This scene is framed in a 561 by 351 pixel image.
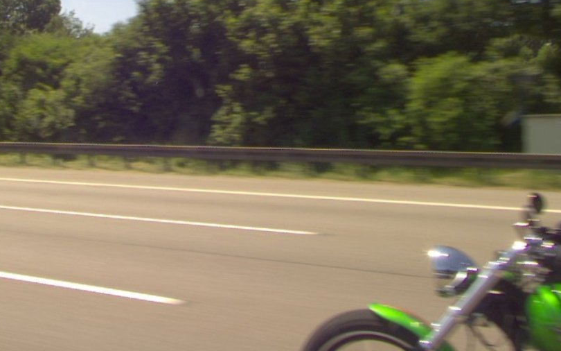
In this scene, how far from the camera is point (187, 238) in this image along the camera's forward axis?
27.9 ft

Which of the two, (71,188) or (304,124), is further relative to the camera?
(304,124)

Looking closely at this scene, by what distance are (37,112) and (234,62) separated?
8.53m

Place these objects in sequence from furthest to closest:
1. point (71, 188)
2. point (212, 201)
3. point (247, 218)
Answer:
1. point (71, 188)
2. point (212, 201)
3. point (247, 218)

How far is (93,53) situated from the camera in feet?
91.4

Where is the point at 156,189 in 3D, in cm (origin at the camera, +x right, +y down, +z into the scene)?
(-258, 30, 1412)

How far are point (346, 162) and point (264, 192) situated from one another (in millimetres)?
3379

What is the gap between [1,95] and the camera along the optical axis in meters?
28.4

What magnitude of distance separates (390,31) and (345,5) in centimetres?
202

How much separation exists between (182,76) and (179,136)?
235cm

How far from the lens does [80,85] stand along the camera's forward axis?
1054 inches

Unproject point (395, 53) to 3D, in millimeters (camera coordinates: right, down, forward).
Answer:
(3697, -3931, 23588)

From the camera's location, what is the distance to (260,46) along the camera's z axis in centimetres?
2411

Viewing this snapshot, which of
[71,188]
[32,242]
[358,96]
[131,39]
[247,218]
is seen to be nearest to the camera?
[32,242]

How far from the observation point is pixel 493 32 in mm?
23359

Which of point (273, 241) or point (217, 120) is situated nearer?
point (273, 241)

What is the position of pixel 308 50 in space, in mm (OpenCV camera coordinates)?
(896, -4041, 23217)

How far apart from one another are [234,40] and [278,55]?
6.23ft

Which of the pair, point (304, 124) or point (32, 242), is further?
point (304, 124)

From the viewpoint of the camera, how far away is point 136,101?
1060 inches

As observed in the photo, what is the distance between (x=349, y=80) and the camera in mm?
22380

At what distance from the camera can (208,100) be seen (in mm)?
25834

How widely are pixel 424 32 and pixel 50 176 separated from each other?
41.8 feet
